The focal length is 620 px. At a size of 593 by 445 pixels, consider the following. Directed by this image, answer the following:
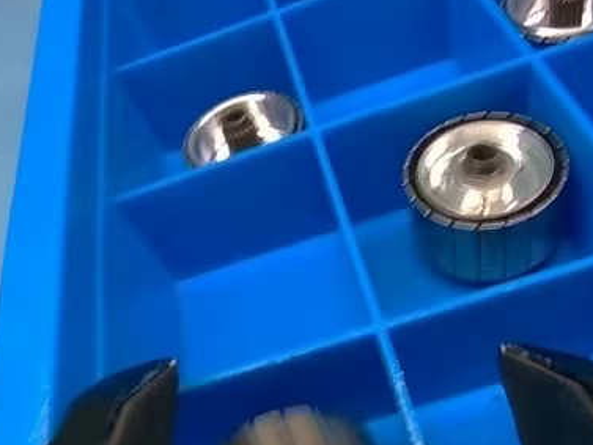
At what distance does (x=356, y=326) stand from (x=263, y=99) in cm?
6.8

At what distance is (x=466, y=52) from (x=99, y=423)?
0.512 ft

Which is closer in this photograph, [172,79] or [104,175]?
[104,175]

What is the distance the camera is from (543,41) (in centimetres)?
17.2

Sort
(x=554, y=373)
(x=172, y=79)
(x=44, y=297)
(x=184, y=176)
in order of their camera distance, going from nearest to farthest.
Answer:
(x=554, y=373) → (x=44, y=297) → (x=184, y=176) → (x=172, y=79)

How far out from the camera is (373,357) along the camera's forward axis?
0.116 m

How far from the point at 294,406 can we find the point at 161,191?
0.208 feet

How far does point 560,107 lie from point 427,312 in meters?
0.064

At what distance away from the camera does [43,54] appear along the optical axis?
0.172 meters

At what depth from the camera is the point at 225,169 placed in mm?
152

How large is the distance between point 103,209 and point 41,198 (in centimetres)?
1.5

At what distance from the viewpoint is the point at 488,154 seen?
0.479ft

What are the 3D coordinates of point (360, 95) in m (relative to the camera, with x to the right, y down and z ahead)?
(0.021, -0.040, 0.204)

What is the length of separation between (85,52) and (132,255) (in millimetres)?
61

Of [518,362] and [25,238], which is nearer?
[518,362]

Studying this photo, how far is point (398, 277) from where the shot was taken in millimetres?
160

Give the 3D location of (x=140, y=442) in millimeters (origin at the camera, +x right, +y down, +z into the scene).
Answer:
(-20, 29, 79)

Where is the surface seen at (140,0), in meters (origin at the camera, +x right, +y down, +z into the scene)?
(-0.053, -0.075, 0.218)

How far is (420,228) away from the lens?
0.489 feet

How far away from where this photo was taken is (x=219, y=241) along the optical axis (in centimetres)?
16.7

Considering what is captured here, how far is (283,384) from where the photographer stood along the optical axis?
0.381 ft

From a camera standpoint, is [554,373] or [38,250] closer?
[554,373]

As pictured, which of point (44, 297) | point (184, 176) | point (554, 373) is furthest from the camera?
point (184, 176)
